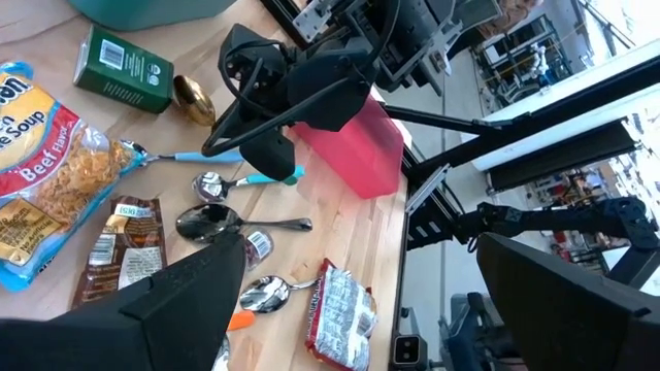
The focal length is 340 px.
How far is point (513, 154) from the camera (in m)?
4.63
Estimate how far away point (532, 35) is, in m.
4.61
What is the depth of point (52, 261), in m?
0.26
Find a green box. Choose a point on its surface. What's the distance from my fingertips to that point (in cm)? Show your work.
Where the fingertips would meet: at (364, 247), depth ≈ 11.0 cm
Green box: at (123, 69), depth ≈ 32.9 cm
Ahead = object depth - fingertip depth = 32.9 - 11.0 = 21.9 cm
Right of the fingertips ≈ -21.9 cm
Down from the fingertips ≈ -13.8 cm
Straight-line distance = √(ahead² + right² + down²) = √(21.9² + (-21.9)² + (-13.8)²) = 33.9 cm
